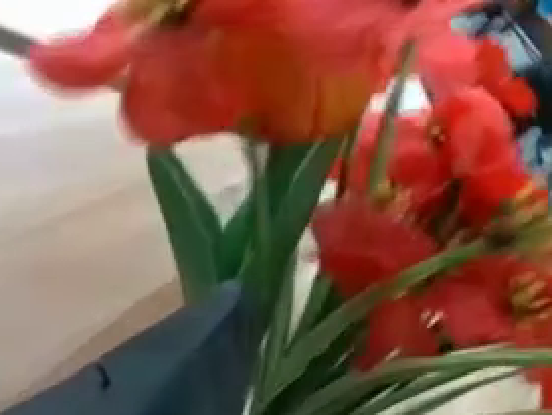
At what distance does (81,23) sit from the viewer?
1.006 ft

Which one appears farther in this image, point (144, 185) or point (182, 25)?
point (144, 185)

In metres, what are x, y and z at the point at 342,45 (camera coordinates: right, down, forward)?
(0.012, -0.028, 0.114)

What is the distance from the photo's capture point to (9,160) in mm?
430

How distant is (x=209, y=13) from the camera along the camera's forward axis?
116mm

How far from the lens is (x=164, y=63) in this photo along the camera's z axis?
12.0 centimetres

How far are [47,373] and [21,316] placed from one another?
0.114 ft

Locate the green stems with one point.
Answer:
(316, 381)

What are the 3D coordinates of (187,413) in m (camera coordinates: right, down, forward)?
(-0.010, 0.024, 0.078)

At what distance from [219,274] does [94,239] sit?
0.30 meters

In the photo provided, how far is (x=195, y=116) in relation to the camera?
122 mm

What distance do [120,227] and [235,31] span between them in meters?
0.35

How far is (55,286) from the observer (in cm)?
39.8

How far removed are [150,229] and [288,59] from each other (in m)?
0.36

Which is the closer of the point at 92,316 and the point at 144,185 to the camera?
the point at 92,316

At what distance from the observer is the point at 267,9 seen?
0.11m

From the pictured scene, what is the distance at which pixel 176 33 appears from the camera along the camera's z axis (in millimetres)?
118
